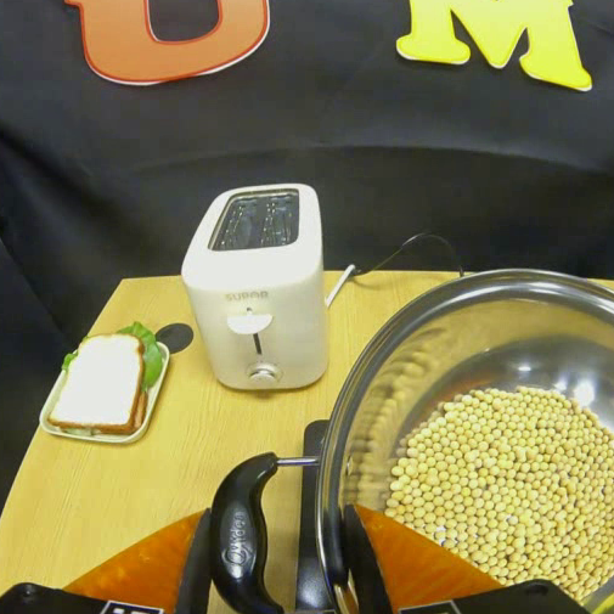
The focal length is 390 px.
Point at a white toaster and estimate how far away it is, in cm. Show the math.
Pixel: (254, 253)
Edges: (187, 292), (321, 283)
Span in the image = sqrt((321 - 187)^2 + (292 - 283)^2) = 134 px
True span: about 10.6 cm
Depth = focal length * true span / span in the image = 390 * 10.6 / 134 = 30.9 cm
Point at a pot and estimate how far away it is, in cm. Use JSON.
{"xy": [508, 328], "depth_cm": 22.2}
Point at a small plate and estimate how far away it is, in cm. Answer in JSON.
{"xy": [97, 438], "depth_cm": 33.7}
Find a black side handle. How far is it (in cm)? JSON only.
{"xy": [238, 527], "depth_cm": 12.5}
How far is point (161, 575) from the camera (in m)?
0.091
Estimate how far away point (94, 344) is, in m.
0.387
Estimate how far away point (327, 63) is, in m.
0.386
